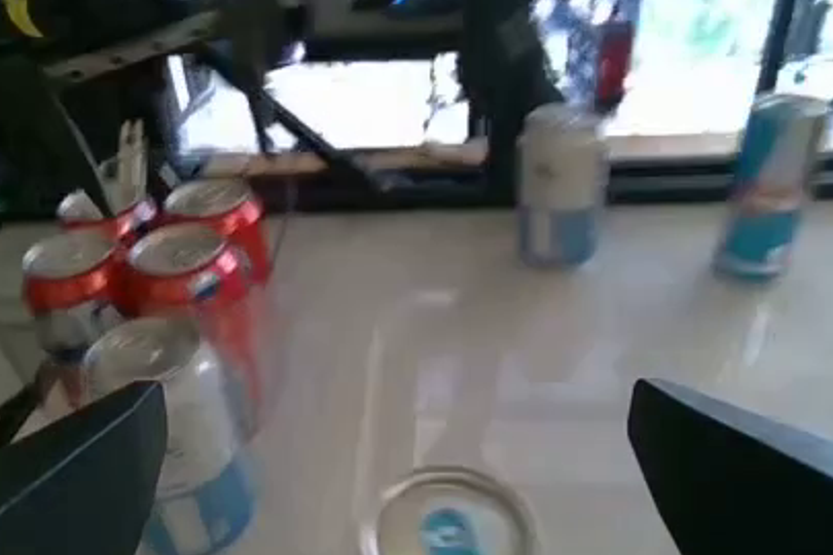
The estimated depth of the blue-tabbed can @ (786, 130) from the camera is 45.0 centimetres.
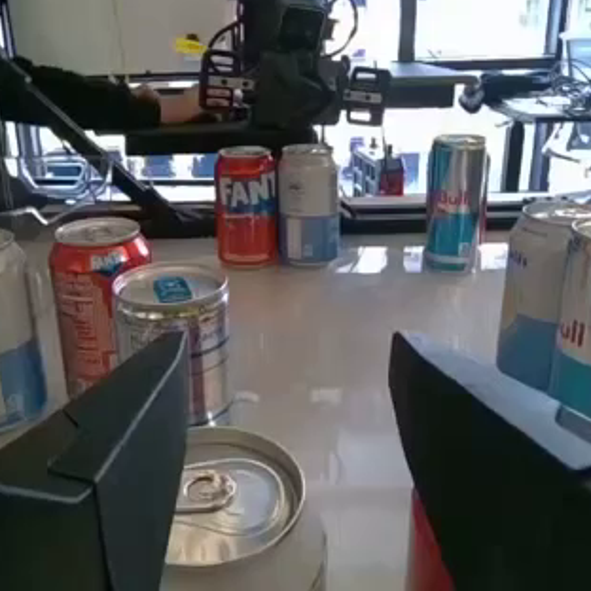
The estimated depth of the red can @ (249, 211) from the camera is 63.5 centimetres.
